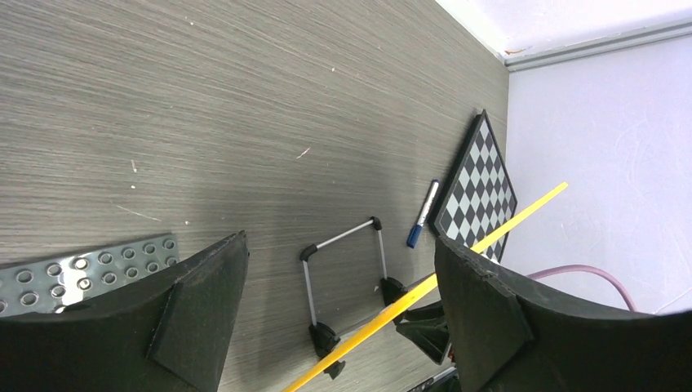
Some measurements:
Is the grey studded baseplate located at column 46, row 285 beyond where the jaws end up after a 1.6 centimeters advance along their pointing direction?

Yes.

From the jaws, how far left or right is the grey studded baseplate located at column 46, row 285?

213 millimeters to the left.

